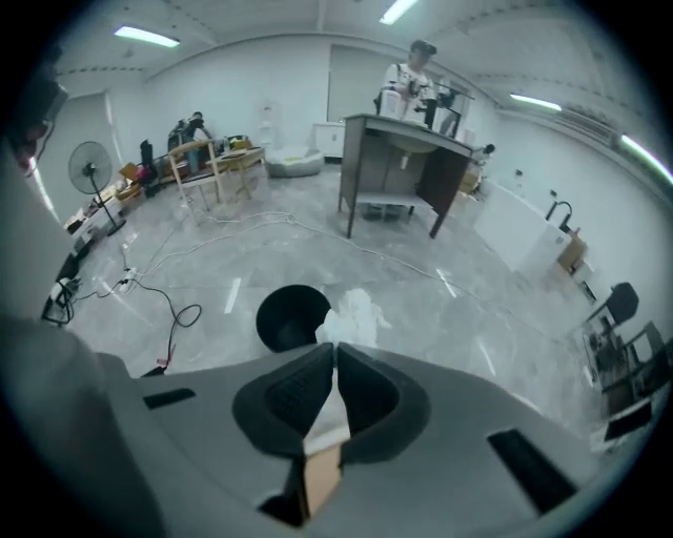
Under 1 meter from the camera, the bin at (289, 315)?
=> yep
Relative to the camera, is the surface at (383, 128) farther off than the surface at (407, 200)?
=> nope
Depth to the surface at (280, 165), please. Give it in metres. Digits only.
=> 1.99
